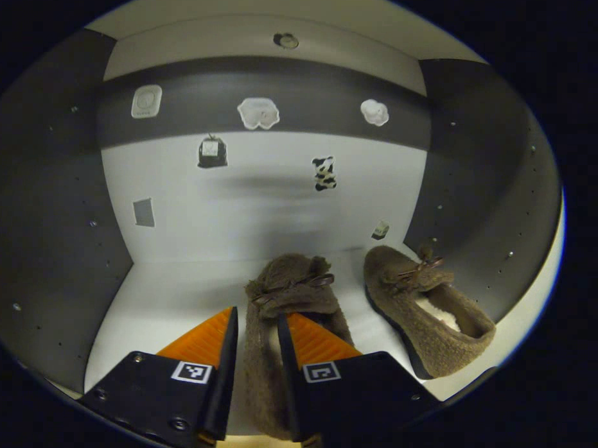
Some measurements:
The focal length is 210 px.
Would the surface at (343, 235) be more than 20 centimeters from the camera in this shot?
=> yes
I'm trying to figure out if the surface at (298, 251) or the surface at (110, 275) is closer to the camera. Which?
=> surface at (110, 275)
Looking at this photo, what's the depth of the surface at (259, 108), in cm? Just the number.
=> 18.9
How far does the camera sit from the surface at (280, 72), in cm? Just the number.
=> 17.1
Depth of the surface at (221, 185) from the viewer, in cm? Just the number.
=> 22.3
